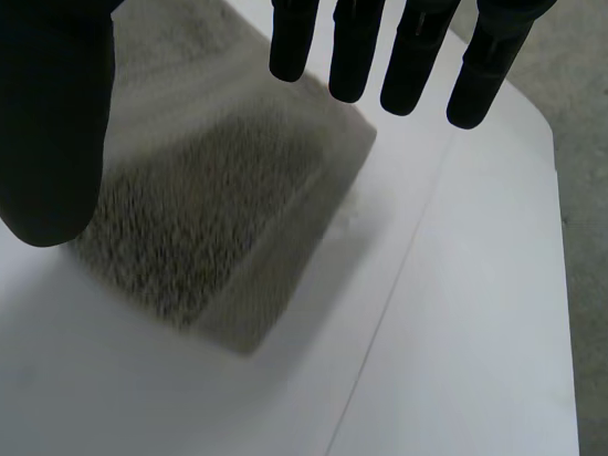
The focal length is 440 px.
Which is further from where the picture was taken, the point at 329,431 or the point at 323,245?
the point at 323,245

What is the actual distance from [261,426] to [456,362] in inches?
4.40

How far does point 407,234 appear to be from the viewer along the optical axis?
25.2 cm

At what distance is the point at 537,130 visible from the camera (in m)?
0.53

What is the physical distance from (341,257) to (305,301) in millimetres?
36

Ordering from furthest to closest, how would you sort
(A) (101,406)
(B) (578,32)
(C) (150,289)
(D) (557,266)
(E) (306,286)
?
(B) (578,32)
(D) (557,266)
(E) (306,286)
(C) (150,289)
(A) (101,406)

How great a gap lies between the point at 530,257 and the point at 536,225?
51 millimetres

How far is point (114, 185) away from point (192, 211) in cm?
3.2

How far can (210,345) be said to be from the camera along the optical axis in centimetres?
15.2

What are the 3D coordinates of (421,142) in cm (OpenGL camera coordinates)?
(8.7, 6.4, -32.7)

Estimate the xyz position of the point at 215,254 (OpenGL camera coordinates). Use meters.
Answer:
(-0.036, -0.010, -0.173)

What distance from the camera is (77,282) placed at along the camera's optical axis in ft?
0.45

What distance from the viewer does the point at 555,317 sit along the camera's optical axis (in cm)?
29.2

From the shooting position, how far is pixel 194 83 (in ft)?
0.73

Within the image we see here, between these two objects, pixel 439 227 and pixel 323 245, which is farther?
pixel 439 227

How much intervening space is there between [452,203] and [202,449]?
231 mm

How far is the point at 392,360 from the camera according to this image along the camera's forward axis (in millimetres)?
194

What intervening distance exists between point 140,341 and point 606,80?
2.105 feet

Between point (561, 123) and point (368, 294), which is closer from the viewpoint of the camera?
point (368, 294)

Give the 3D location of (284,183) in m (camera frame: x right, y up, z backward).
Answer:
(-0.010, 0.023, -0.219)

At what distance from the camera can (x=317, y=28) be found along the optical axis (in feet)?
1.12

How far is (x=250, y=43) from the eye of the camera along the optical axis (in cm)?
27.5

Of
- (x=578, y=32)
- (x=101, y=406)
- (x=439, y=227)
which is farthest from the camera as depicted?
(x=578, y=32)
